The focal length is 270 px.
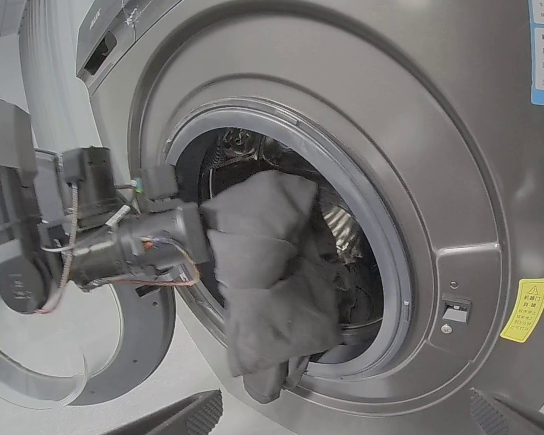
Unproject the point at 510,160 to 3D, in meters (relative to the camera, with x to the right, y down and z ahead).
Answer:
(0.113, -0.034, 0.098)

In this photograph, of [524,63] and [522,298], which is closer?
[524,63]

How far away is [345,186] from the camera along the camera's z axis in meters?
0.173

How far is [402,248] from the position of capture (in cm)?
16.3

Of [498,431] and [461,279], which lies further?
[461,279]

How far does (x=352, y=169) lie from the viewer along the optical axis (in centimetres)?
16.6

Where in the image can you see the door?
(51, 349)

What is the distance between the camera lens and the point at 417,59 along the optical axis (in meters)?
0.113

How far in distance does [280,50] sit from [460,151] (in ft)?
0.424

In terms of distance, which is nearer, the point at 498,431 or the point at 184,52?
the point at 498,431

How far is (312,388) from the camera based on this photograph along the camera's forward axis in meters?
0.333

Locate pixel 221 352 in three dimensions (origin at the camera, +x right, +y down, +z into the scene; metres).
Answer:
(-0.103, 0.245, 0.467)

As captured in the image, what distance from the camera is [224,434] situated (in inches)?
20.85

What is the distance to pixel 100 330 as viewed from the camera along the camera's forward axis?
0.387 meters

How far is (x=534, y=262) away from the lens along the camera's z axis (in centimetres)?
10.1

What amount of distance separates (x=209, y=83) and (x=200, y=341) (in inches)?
18.72

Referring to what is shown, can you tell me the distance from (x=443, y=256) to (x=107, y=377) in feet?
1.800

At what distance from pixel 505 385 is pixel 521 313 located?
0.082m
